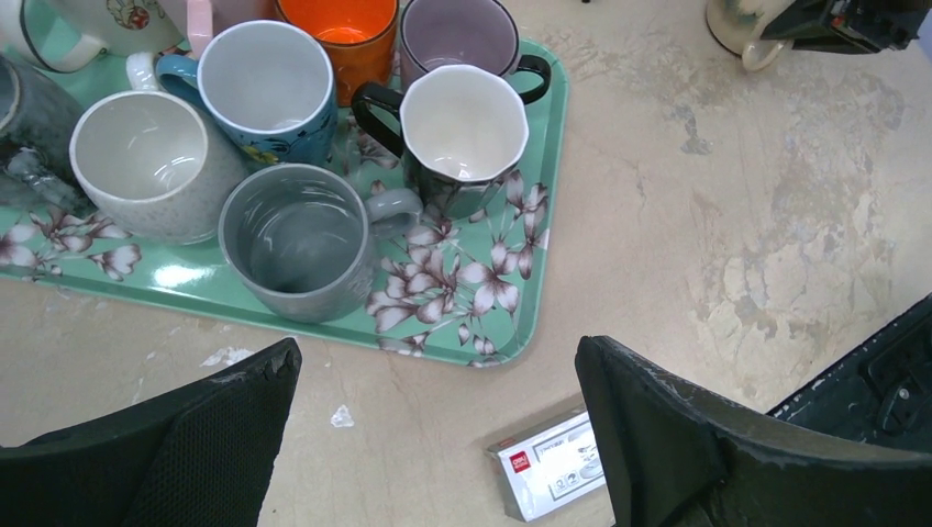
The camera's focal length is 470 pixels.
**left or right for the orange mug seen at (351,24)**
left

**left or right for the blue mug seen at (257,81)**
left

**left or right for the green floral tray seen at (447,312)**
left

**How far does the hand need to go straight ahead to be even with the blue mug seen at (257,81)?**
about 224 mm

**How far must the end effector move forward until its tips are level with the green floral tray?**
about 153 mm

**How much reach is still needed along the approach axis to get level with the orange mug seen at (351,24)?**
about 360 mm

